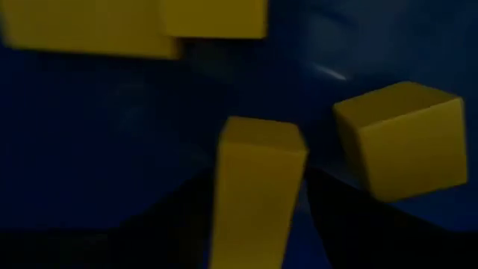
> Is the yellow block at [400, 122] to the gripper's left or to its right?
The yellow block at [400, 122]? right.
